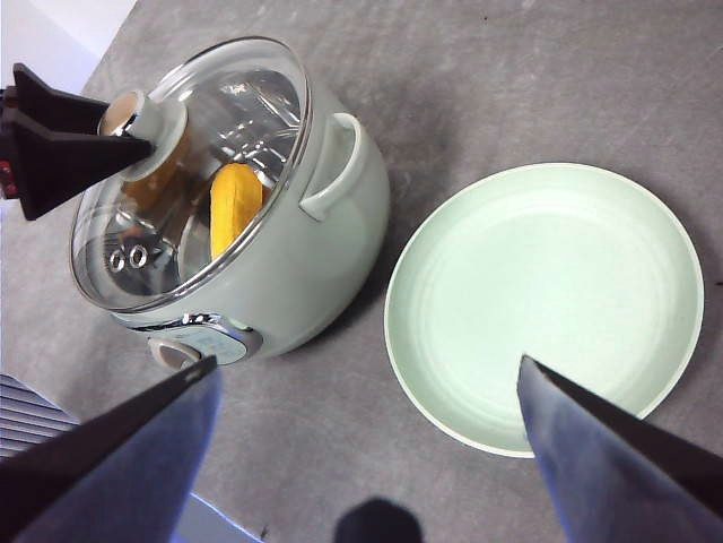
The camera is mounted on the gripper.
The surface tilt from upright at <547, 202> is 57 deg.
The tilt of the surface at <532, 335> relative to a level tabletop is 1 deg.
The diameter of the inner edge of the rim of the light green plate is 189 mm.
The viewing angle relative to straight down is 40 deg.
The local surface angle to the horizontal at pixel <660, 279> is 24 deg.
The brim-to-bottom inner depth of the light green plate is 22 mm.
